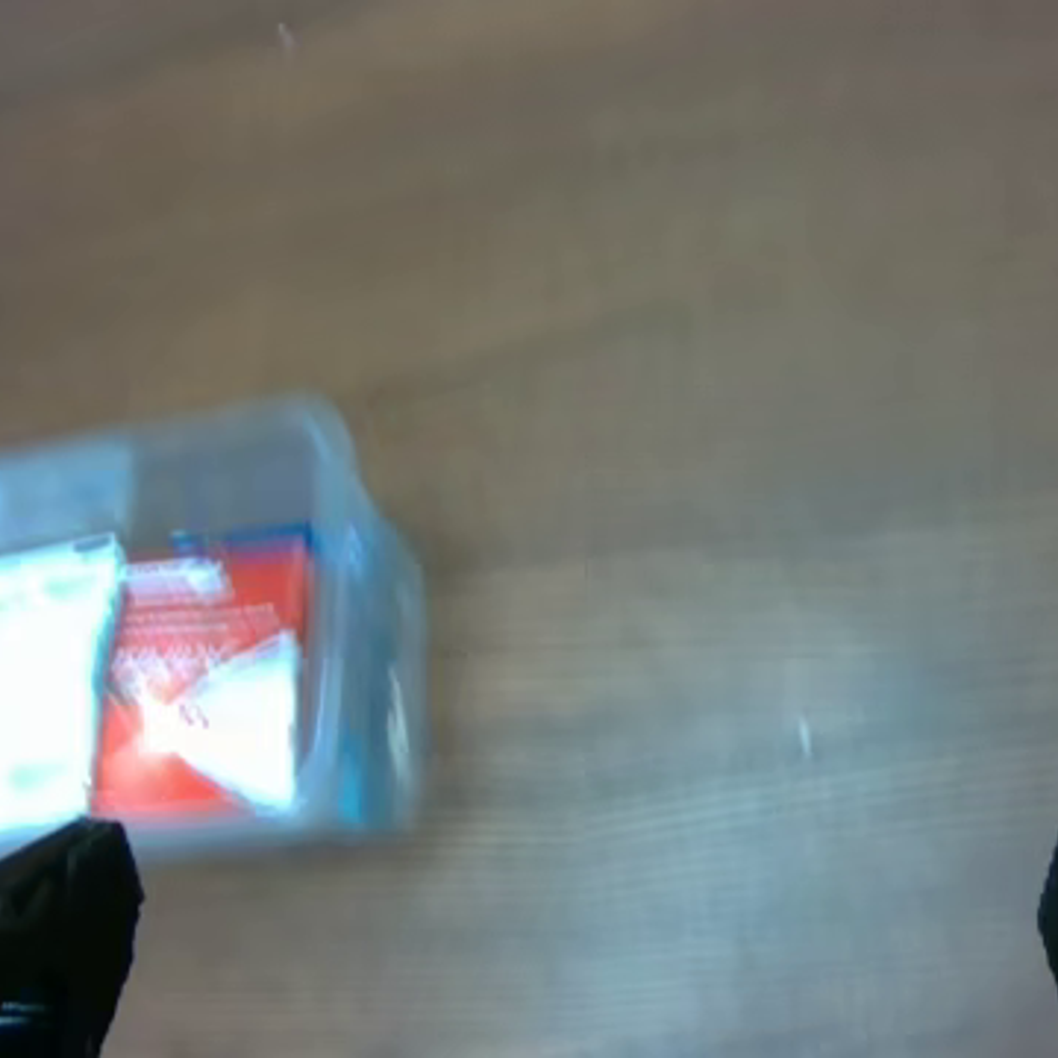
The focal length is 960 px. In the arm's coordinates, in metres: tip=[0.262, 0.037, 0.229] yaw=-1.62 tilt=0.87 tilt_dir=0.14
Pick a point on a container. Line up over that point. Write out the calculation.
Container: pixel (242, 468)
Spot straight below the gripper: (734, 927)
Gap right in the picture ≈ -0.159 m
Gap up in the picture ≈ 0.148 m
Picture right, in the arm's axes = (cos(yaw), sin(yaw)) = (cos(-1.62), sin(-1.62)) = (-0.049, -0.999)
Picture up, in the arm's axes = (-sin(yaw), cos(yaw)) = (0.999, -0.049)
Move = gap right × picture right + gap up × picture up = -0.159 × (-0.049, -0.999) + 0.148 × (0.999, -0.049) = (0.156, 0.152) m
New position = tip + move = (0.262, 0.037) + (0.156, 0.152) = (0.418, 0.189) m
Distance to move = √(0.156² + 0.152²) = 0.218 m
Lined up already (within 0.02 m)? 0.218 ≥ 0.02, so no
